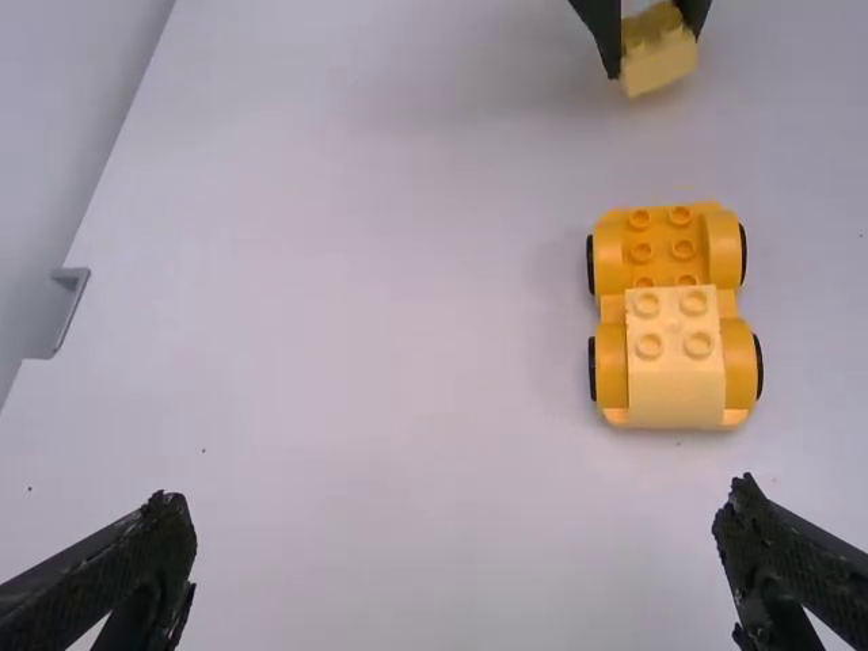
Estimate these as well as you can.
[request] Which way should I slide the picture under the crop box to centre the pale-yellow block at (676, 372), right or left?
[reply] left
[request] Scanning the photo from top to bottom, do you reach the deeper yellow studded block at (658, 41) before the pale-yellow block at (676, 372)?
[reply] yes
